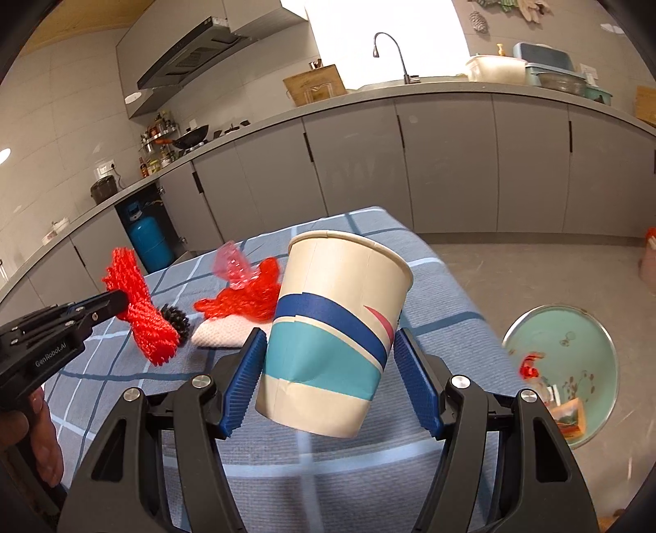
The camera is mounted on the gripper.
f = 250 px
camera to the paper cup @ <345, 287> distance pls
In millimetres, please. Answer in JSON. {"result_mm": 103}
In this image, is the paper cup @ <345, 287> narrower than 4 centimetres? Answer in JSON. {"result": false}
